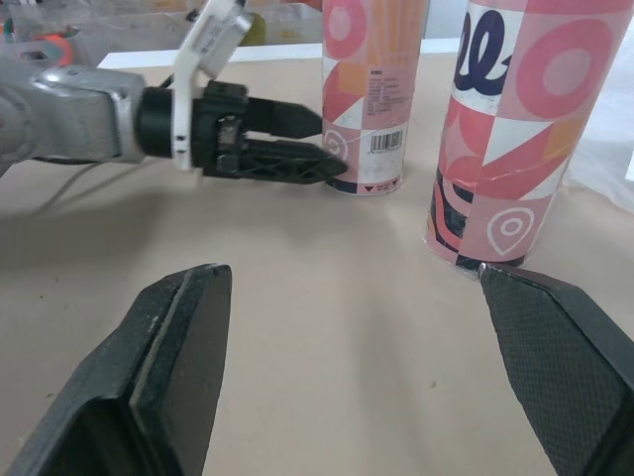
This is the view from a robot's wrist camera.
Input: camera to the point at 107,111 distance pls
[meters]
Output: 0.243 meters
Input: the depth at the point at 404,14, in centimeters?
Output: 22.6 centimeters
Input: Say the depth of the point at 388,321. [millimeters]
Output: 198 millimeters
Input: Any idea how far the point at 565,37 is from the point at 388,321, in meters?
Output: 0.144 meters
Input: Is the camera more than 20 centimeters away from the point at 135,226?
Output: yep
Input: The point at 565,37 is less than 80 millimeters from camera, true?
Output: nope
